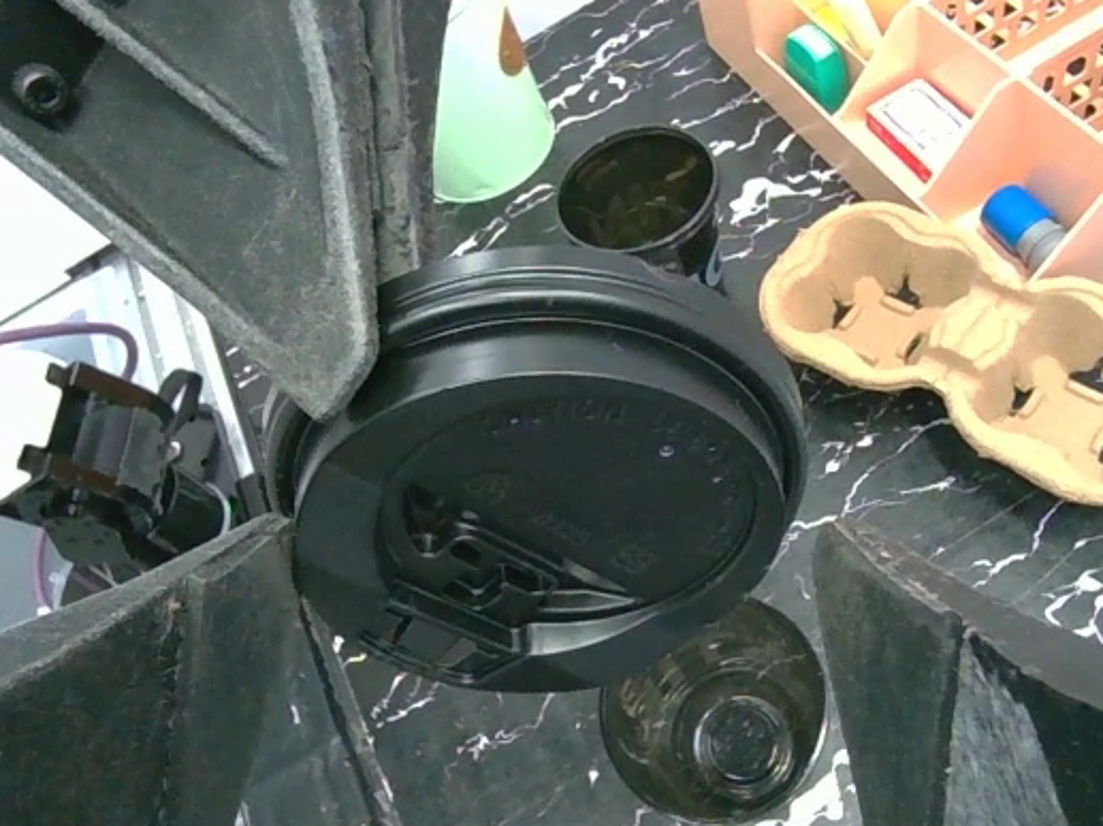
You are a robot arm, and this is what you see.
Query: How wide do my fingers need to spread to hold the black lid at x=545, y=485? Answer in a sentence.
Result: To grasp the black lid at x=545, y=485, the gripper must open about 3 in.
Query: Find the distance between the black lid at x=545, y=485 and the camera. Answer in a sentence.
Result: The black lid at x=545, y=485 appears at a camera distance of 5 in.
